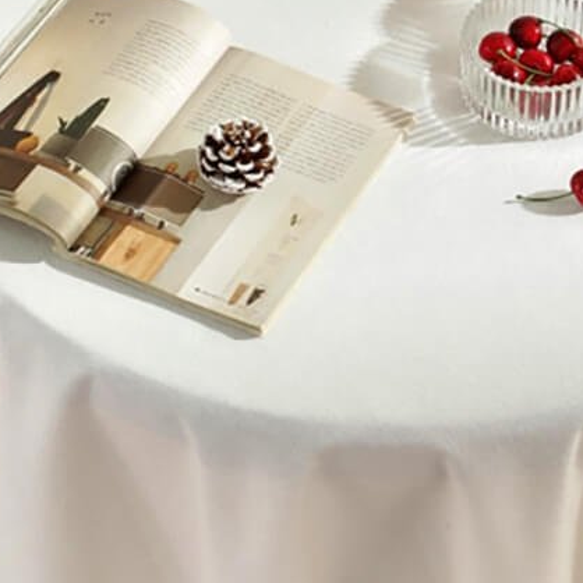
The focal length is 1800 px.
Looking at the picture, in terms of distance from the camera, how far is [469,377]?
113cm

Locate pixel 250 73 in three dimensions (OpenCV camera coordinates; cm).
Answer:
(-3, -16, 132)

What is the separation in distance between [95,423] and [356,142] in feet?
0.90

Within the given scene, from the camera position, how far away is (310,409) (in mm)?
1113

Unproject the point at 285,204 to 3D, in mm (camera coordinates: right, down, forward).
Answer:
(-4, -60, 1238)

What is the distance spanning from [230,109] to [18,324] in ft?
0.77

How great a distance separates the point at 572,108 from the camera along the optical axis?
4.20 feet

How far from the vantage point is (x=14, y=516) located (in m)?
1.24

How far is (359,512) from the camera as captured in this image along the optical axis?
116 cm

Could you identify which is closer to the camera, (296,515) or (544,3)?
(296,515)

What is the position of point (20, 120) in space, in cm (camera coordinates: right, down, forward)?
(-19, -12, 128)

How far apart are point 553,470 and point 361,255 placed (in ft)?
0.65

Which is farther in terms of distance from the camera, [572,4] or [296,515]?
[572,4]

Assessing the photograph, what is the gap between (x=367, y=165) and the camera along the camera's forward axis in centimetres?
126

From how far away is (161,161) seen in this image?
1.27 metres

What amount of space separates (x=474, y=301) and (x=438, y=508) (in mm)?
137

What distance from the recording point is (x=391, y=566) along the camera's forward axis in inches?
47.4

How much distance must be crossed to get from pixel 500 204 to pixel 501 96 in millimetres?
89

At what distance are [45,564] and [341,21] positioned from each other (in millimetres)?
465

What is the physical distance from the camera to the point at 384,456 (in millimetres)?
1114
